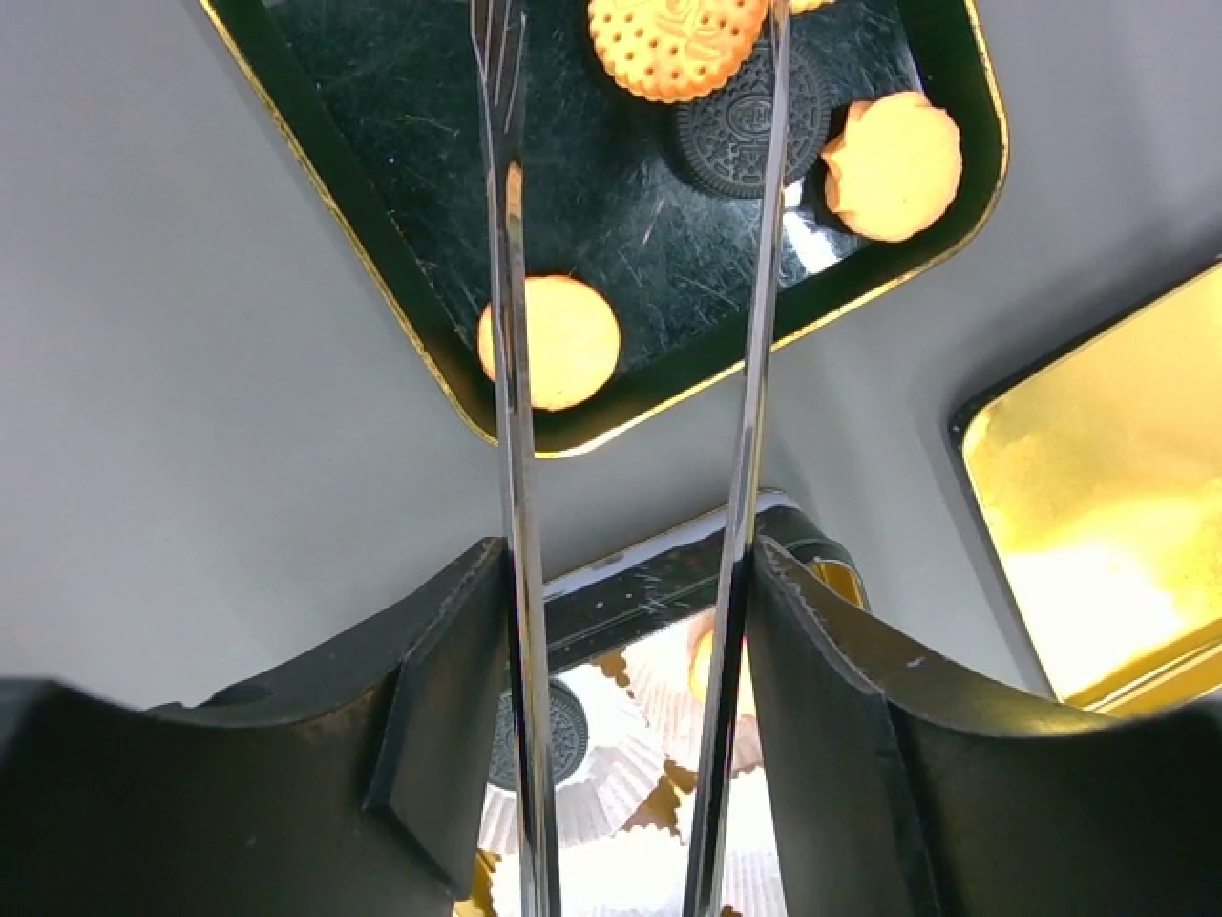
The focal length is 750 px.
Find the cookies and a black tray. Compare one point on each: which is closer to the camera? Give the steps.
Cookies: pixel (674, 41), depth ≈ 19.6 cm
Black tray: pixel (380, 211), depth ≈ 22.0 cm
Comparison: 19.6 < 22.0
Closer to the camera: cookies
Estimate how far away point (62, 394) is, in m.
0.230
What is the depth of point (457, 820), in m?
0.102
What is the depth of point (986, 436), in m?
0.274
